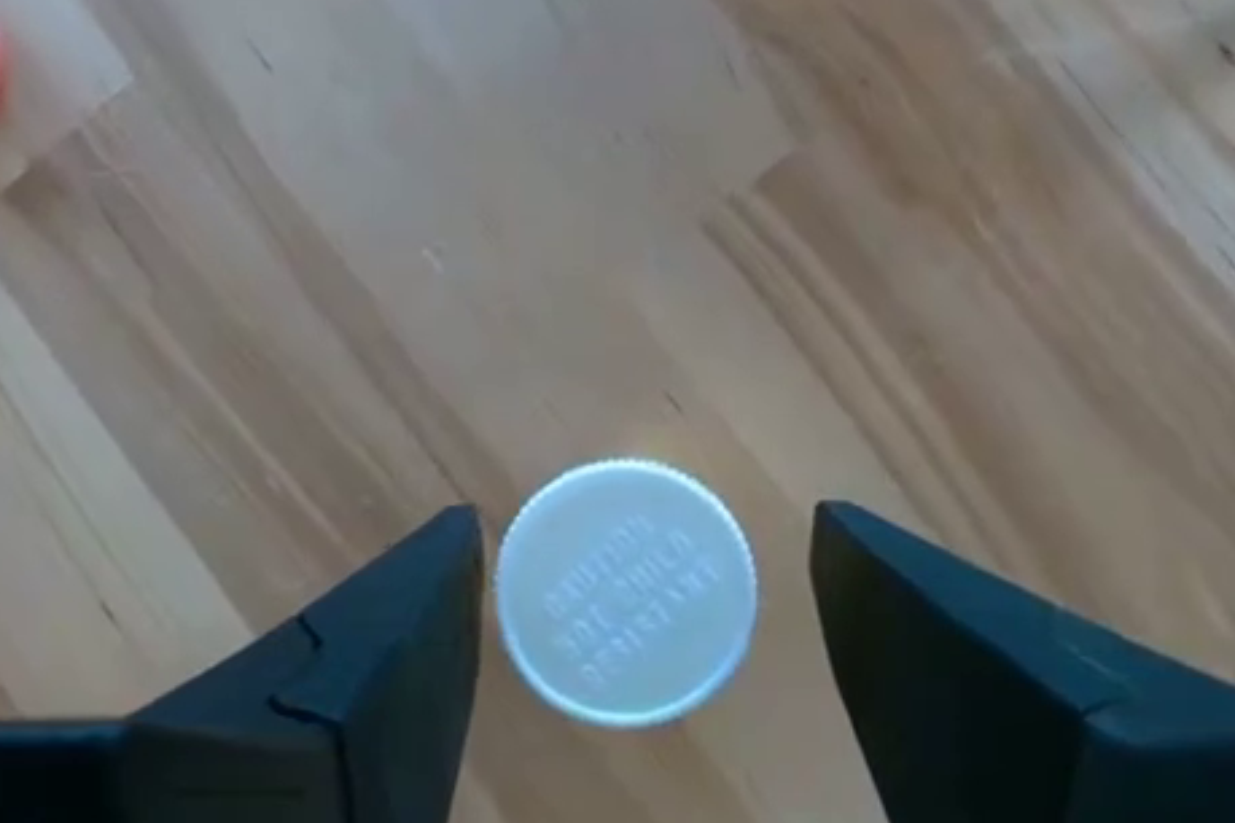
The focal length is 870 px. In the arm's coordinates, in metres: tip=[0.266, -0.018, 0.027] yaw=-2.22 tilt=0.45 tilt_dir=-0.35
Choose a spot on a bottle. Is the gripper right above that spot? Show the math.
Bottle: at (630, 587)
Where the gripper would land: (661, 539)
Error right in the image: about -0.002 m
Error up in the image: about -0.003 m
Image right, in the arm's axes = (cos(yaw), sin(yaw)) = (cos(-2.22), sin(-2.22)) = (-0.605, -0.797)
Image up, in the arm's axes = (-sin(yaw), cos(yaw)) = (0.797, -0.605)
Move = error right * image right + error up * image up = -0.002 * (-0.605, -0.797) + (-0.003) * (0.797, -0.605) = (-0.001, 0.003) m
New position = tip + move = (0.266, -0.018) + (-0.001, 0.003) = (0.265, -0.015) m
Distance to move = sqrt((-0.001)^2 + 0.003^2) = 0.003 m
Lined up (within 0.02 m)? 0.003 < 0.02, so yes
